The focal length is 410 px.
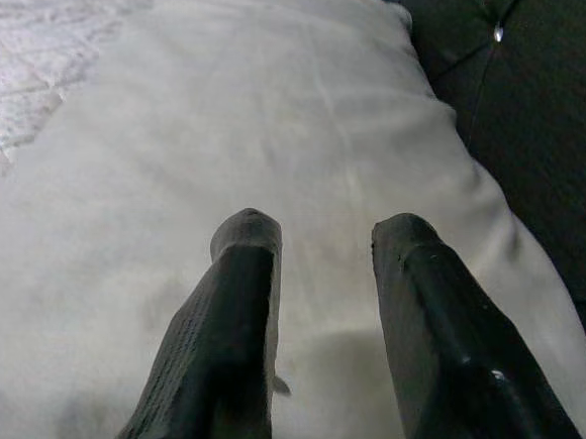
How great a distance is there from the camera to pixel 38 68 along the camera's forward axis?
549 millimetres

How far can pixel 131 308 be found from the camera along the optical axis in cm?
16.4

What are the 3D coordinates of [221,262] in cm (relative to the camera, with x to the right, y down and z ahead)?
(-1.3, 0.8, 7.4)

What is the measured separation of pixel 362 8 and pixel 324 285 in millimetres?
374

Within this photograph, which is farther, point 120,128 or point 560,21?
point 560,21

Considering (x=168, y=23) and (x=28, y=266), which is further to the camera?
(x=168, y=23)

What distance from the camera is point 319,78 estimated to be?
10.82 inches

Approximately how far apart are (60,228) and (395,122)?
0.190 metres

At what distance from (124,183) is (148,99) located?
6.5 centimetres

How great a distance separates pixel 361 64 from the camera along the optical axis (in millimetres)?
302

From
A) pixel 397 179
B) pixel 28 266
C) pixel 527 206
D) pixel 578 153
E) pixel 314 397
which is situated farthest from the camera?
pixel 527 206

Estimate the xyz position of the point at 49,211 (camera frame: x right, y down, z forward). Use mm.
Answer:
(-110, -4, 186)

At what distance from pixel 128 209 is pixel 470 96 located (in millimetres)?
331

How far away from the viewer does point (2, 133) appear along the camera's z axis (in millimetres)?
444

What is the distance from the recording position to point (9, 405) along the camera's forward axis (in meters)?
0.143

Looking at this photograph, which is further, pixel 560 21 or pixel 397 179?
pixel 560 21

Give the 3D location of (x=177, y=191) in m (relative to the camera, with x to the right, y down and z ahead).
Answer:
(-0.057, -0.014, 0.205)

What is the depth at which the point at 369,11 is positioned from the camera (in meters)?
0.434

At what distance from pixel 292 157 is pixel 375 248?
0.115 m

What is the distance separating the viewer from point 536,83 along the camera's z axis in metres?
0.302

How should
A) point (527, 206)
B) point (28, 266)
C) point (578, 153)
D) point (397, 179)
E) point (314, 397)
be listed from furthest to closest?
point (527, 206)
point (578, 153)
point (397, 179)
point (28, 266)
point (314, 397)

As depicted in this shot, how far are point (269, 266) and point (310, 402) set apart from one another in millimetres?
72

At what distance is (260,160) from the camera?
0.212 meters
